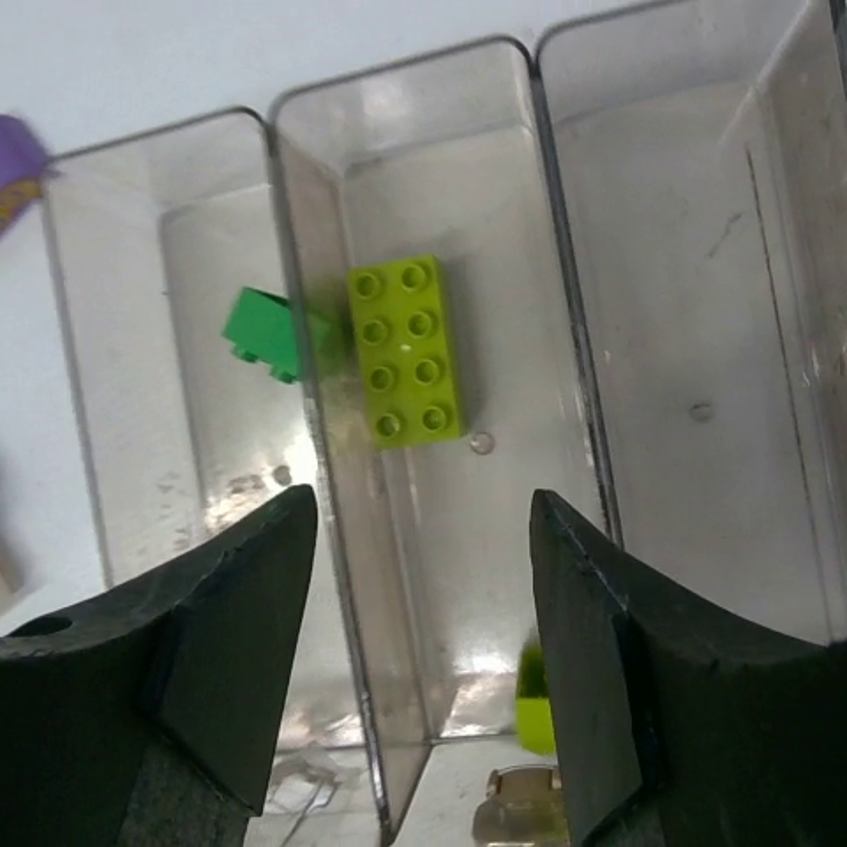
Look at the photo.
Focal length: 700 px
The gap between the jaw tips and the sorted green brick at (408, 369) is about 3.8 in.
